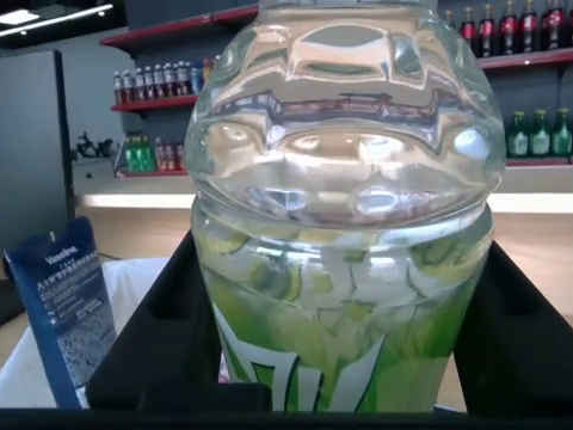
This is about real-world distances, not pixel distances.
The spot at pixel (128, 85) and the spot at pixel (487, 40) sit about 1.85 m from each other.
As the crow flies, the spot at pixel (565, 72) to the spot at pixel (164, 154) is 1.99 m.
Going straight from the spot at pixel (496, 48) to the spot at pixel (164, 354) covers 1.96 m.
